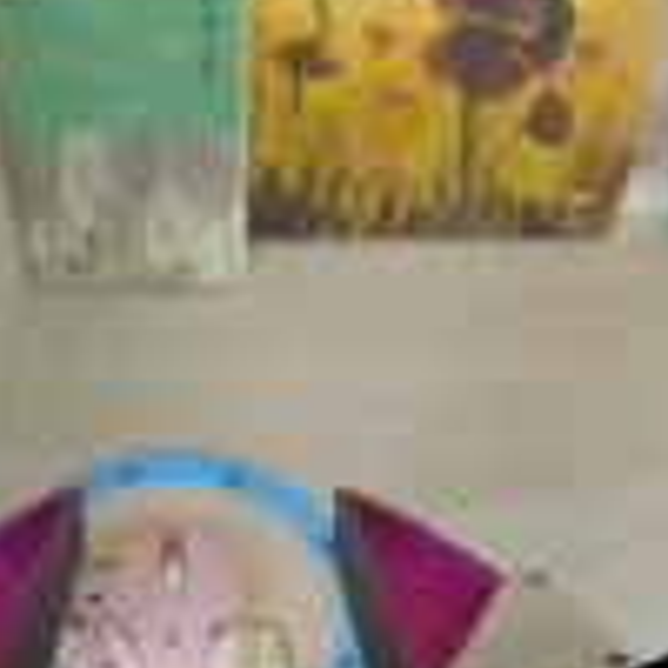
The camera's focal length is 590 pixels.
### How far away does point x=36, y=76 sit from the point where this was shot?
Point x=36, y=76 has a depth from the camera of 0.310m.

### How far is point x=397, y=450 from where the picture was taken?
In this image, the depth of point x=397, y=450 is roughly 0.368m.

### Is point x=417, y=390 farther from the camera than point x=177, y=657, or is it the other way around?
Checking point x=417, y=390 against point x=177, y=657, the farther from the camera turns out to be point x=417, y=390.

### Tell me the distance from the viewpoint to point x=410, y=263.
Looking through the camera, point x=410, y=263 is about 0.468m away.

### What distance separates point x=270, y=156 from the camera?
The picture puts point x=270, y=156 at a depth of 0.414m.

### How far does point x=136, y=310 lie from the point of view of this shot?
Along the camera's viewing axis, point x=136, y=310 is 0.416m out.

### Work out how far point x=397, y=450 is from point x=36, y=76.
A straight line from point x=397, y=450 to point x=36, y=76 would be 0.333m long.

